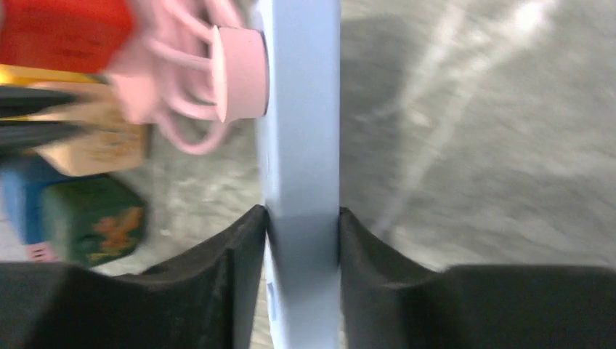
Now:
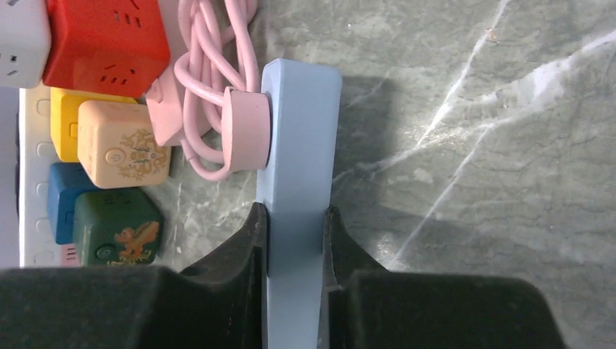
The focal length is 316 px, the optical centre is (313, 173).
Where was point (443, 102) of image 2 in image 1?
[442, 46]
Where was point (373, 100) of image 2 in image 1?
[370, 52]
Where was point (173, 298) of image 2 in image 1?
on the gripper
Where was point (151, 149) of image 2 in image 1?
[123, 130]
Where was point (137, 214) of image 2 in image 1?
[114, 201]
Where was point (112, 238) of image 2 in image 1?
[91, 229]
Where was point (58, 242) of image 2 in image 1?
[28, 241]
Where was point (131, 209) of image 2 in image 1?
[106, 197]
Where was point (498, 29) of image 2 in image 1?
out of view
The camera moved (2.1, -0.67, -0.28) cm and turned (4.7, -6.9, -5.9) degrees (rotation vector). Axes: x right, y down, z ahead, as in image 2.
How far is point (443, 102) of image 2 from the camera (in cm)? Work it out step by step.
Same point in image 1: (442, 46)
Lens distortion: small
With the camera's turn undone = (442, 46) rotated by (-4.7, 6.9, 5.9) degrees = (496, 85)
Shift in x = 496 - 443 = 53 px
Pixels from centre = 496 - 313 = 183 px
Depth = (focal length · move right - pixels from centre · move ahead) / shift = (316 · 2.1 - 183 · (-0.28)) / 53 = (663.6 - (-51.24)) / 53 = 714.84 / 53 = 13.5 cm
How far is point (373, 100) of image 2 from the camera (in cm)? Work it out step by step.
Same point in image 1: (370, 52)
Lens distortion: small
With the camera's turn undone = (370, 52) rotated by (-4.7, 6.9, 5.9) degrees = (419, 86)
Shift in x = 419 - 373 = 46 px
Pixels from centre = 419 - 313 = 106 px
Depth = (focal length · move right - pixels from centre · move ahead) / shift = (316 · 2.1 - 106 · (-0.28)) / 46 = (663.6 - (-29.68)) / 46 = 693.28 / 46 = 15.1 cm
